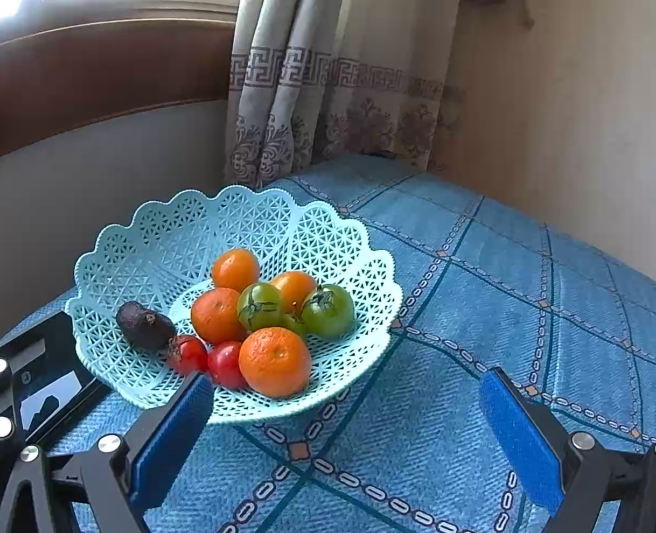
Input: Distance of the surface at column 518, row 91 from the lens?
Output: 0.880 m
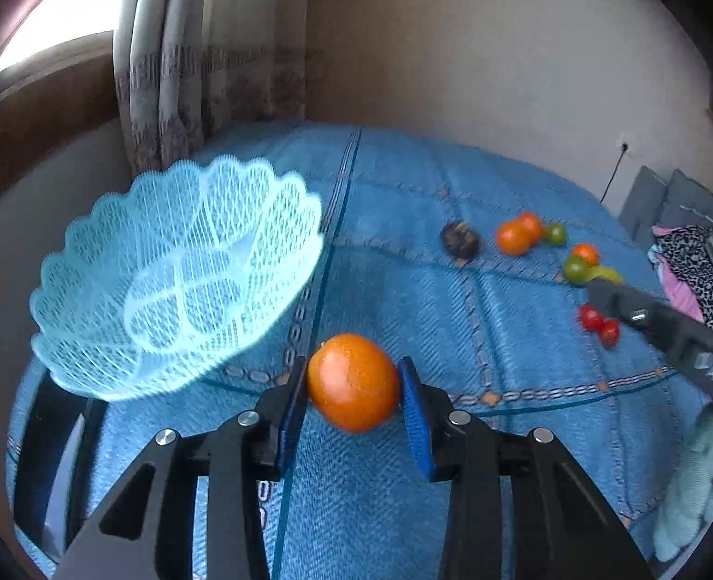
Input: Distance of the surface at column 393, row 275 from the lens?
Output: 0.221 m
